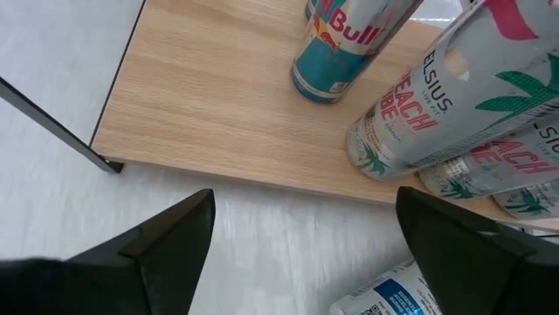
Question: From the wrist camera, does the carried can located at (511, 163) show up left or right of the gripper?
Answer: right

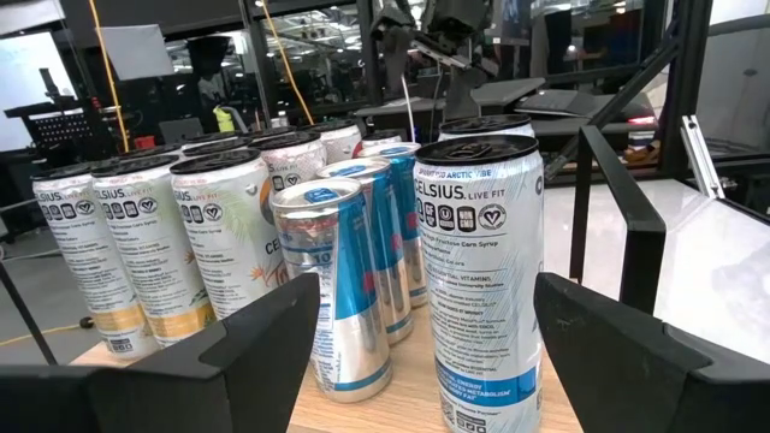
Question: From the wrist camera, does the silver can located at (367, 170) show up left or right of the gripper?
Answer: left

